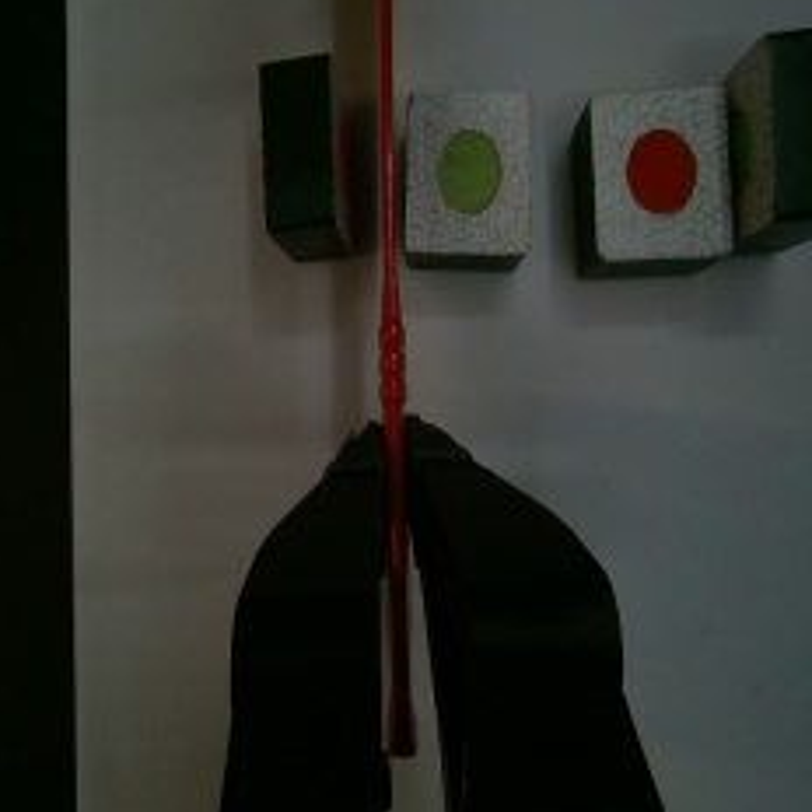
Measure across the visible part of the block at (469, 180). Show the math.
True span ~ 3.2 cm
Opposite edges: (407, 180), (526, 180)
Apparent span = 526 - 407 = 119 px
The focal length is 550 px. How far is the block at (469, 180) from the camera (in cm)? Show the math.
Distance from the camera = focal length * true span / apparent span = 550 * 3.2 / 119 = 14.8 cm
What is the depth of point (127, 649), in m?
0.189
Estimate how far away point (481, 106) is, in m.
0.147
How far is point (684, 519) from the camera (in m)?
0.167
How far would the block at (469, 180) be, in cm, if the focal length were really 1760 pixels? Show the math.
Distance from the camera = focal length * true span / apparent span = 1760 * 3.2 / 119 = 47.3 cm
